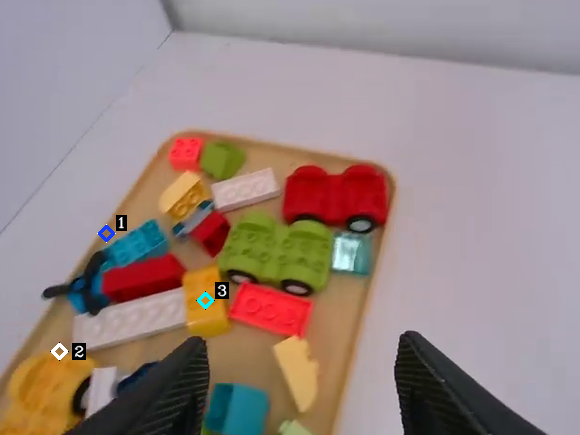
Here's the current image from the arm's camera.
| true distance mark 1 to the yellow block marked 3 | 14.7cm. |
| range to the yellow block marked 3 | 30.5cm. |
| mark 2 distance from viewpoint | 31.9cm. |
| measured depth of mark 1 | 37.8cm. |
